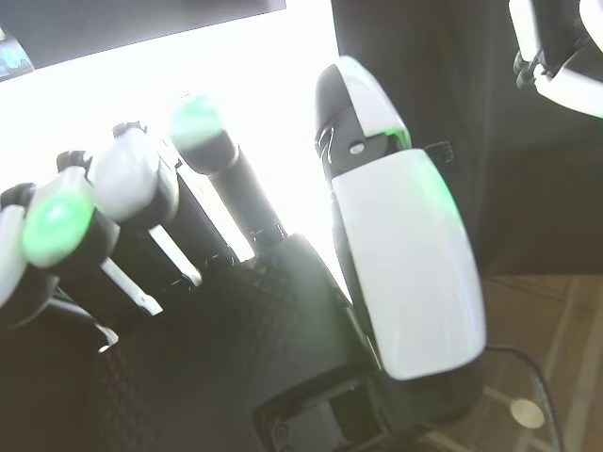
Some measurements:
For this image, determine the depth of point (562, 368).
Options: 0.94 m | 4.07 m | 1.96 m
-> 1.96 m
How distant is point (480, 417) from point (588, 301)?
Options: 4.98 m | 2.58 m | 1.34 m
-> 1.34 m
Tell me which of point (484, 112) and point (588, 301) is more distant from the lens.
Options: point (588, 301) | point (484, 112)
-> point (588, 301)
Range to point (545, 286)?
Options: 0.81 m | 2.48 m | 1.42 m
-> 2.48 m
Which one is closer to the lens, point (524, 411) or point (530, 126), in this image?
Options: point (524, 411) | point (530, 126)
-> point (530, 126)
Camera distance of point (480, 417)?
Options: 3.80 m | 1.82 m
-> 1.82 m
